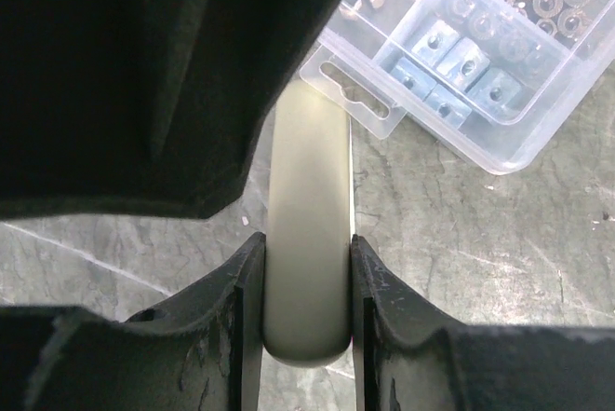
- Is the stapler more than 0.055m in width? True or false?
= False.
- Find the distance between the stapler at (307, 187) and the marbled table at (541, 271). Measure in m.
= 0.115
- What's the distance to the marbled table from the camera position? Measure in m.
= 0.175
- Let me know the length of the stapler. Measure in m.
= 0.092
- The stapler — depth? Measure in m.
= 0.134
